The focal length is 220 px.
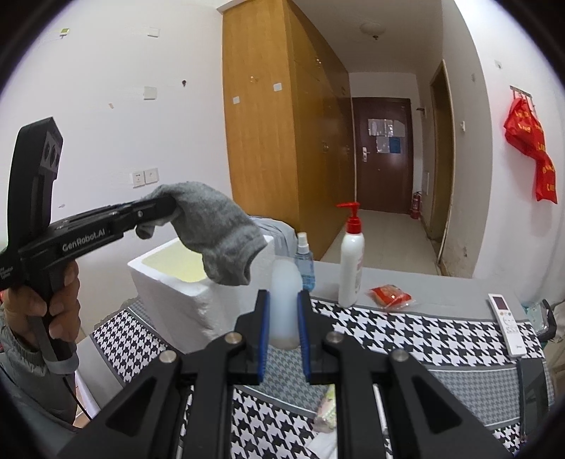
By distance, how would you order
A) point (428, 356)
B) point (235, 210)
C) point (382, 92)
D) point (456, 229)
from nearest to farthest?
point (235, 210), point (428, 356), point (456, 229), point (382, 92)

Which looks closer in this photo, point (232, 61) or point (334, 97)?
point (232, 61)

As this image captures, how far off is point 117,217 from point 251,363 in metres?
0.13

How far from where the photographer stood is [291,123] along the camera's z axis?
1.29 meters

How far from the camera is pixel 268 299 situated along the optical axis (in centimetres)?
11.5

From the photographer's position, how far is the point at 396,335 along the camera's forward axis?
30.8 centimetres

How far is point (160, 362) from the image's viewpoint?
0.06 m

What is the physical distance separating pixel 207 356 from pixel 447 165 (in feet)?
9.29

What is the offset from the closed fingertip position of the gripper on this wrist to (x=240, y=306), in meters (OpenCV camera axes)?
(-0.057, 0.050, 0.142)

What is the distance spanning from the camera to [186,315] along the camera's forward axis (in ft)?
0.73

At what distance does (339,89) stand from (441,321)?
297.0 centimetres

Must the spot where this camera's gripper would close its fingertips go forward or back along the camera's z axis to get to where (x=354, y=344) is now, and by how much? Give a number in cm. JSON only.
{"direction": "back", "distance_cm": 5.5}

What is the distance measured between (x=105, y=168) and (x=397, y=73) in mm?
4116

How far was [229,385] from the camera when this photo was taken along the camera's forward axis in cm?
6.0

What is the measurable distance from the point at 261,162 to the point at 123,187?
960mm

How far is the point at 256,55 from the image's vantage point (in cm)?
115.2

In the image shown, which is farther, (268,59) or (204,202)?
(268,59)

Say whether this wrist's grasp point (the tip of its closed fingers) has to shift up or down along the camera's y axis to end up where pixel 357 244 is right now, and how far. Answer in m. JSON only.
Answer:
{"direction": "up", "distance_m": 0.030}

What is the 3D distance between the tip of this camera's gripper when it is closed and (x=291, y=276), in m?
0.01

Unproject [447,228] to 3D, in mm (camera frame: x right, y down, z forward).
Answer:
(1555, -114, 1607)

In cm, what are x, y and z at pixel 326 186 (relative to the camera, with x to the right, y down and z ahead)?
(43.6, -52.9, 207.1)

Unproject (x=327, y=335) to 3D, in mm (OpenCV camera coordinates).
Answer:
(18, 38, 80)

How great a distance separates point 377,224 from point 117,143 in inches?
123.95

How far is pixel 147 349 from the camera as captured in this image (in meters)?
0.30

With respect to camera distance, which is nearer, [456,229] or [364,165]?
[456,229]

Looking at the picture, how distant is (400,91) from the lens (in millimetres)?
2579

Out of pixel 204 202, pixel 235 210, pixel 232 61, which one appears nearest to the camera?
pixel 204 202
